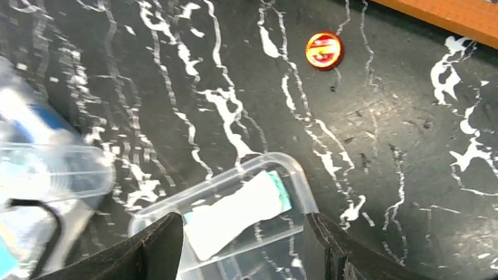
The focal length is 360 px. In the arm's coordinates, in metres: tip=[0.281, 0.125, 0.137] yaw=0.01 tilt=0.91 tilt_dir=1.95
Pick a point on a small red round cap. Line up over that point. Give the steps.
Small red round cap: at (323, 49)
Going straight down, the gripper lands at: (307, 196)
Gap right in the picture ≈ 0.007 m
Gap up in the picture ≈ 0.102 m
Picture right, in the arm's axes = (cos(yaw), sin(yaw)) = (cos(0.01), sin(0.01)) = (1.000, 0.010)
Picture up, in the arm's axes = (-sin(yaw), cos(yaw)) = (-0.010, 1.000)
Move = gap right × picture right + gap up × picture up = 0.007 × (1.000, 0.010) + 0.102 × (-0.010, 1.000) = (0.006, 0.102) m
Target = tip + move = (0.281, 0.125) + (0.006, 0.102) = (0.287, 0.227) m
Length of the move = √(0.006² + 0.102²) = 0.102 m
Lined up before moving (within 0.02 m)? 0.102 ≥ 0.02, so no
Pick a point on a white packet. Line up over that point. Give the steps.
White packet: at (233, 214)
Going straight down, the gripper lands at: (307, 196)
Gap right in the picture ≈ -0.066 m
Gap up in the picture ≈ -0.018 m
Picture right, in the arm's axes = (cos(yaw), sin(yaw)) = (cos(0.01), sin(0.01)) = (1.000, 0.010)
Picture up, in the arm's axes = (-sin(yaw), cos(yaw)) = (-0.010, 1.000)
Move = gap right × picture right + gap up × picture up = -0.066 × (1.000, 0.010) + (-0.018) × (-0.010, 1.000) = (-0.066, -0.019) m
Target = tip + move = (0.281, 0.125) + (-0.066, -0.019) = (0.215, 0.106) m
Length of the move = √((-0.066)² + (-0.019)²) = 0.069 m
Lined up before moving (within 0.02 m)? 0.069 ≥ 0.02, so no
